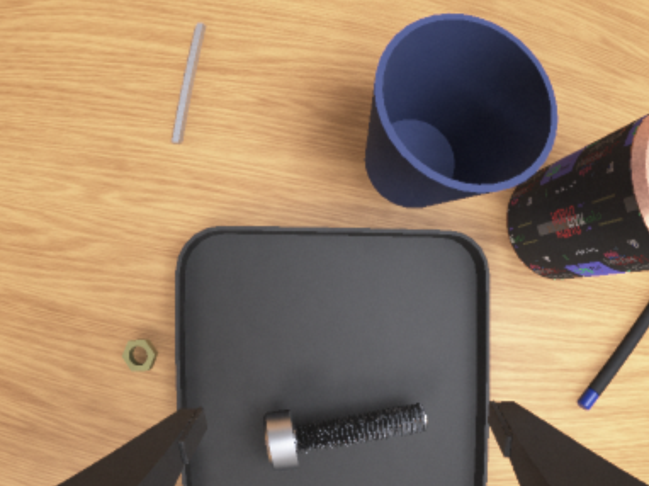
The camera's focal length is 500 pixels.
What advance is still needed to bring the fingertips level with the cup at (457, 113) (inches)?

Around 5.5 in.

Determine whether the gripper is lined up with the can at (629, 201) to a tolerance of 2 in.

Nope.

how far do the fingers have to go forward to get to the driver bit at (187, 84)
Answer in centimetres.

Around 14.5 cm.

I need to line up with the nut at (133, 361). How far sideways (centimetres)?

11.5 cm left.

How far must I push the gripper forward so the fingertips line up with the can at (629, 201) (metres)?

Around 0.047 m.

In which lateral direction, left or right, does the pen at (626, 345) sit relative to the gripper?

Right.

